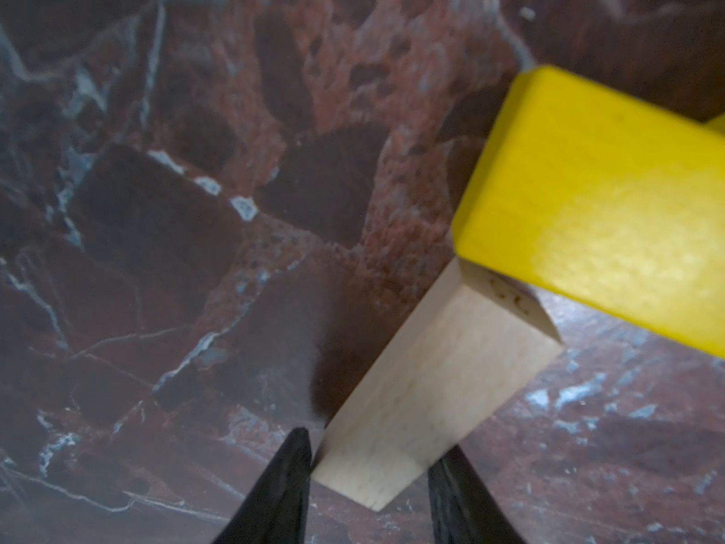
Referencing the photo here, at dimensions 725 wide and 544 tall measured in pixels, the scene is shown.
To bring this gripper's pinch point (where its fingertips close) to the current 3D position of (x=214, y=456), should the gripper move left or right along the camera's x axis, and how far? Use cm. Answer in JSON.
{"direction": "left", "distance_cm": 6.2}

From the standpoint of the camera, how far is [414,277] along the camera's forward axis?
0.07 metres

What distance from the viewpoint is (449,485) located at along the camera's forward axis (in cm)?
7.2

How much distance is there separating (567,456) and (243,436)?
0.354ft

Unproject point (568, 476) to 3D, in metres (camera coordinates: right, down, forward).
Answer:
(0.063, 0.059, 0.092)

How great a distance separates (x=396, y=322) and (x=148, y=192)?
7.0 cm

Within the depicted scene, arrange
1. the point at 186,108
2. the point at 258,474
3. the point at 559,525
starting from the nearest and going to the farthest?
the point at 186,108 < the point at 559,525 < the point at 258,474

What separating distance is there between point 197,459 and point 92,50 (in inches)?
5.20

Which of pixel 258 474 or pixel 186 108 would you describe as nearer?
pixel 186 108

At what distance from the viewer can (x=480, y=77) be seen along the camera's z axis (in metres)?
0.05

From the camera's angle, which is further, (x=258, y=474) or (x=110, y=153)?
(x=258, y=474)

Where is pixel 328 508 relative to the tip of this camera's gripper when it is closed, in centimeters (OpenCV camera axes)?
(-1.6, 4.0, 3.0)

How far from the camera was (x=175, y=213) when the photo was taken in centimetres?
7.8

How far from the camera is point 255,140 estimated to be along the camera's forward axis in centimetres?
6.7

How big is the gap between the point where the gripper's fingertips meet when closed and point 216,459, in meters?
0.07

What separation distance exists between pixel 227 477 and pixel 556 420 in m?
0.13

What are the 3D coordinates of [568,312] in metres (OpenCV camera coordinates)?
(0.048, 0.009, 0.069)

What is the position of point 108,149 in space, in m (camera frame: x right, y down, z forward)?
(-0.061, -0.027, 0.075)

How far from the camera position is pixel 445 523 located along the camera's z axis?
0.254ft

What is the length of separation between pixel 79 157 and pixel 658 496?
18.2cm

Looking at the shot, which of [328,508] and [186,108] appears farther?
[328,508]

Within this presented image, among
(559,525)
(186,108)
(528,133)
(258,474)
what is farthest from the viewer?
(258,474)

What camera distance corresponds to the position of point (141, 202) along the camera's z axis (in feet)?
0.26

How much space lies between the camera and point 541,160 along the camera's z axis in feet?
0.15

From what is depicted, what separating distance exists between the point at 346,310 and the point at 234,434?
0.236 ft

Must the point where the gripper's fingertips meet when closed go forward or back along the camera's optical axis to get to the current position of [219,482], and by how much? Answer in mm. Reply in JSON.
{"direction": "forward", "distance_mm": 37}

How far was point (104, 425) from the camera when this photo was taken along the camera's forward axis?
5.12 inches
